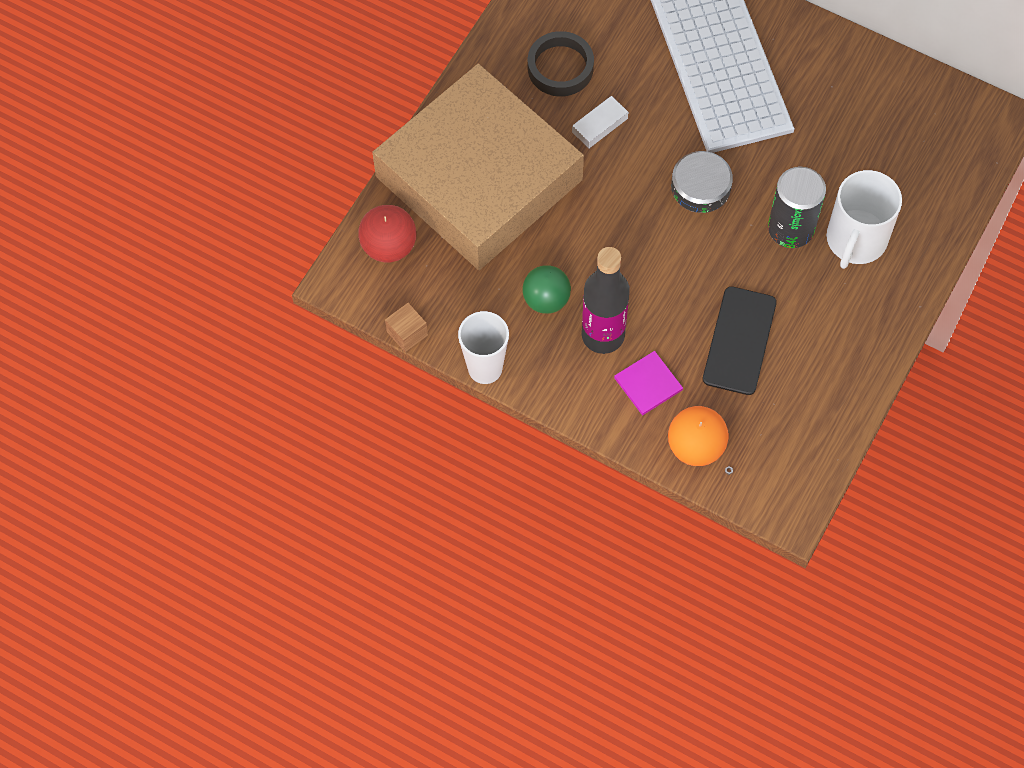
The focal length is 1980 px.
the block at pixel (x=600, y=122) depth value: 2.85 metres
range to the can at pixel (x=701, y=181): 2.79 metres
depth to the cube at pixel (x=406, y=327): 2.70 metres
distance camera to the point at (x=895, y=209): 2.72 metres
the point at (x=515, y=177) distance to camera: 2.75 metres
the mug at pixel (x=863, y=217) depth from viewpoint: 2.80 metres
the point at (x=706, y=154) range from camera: 2.81 metres
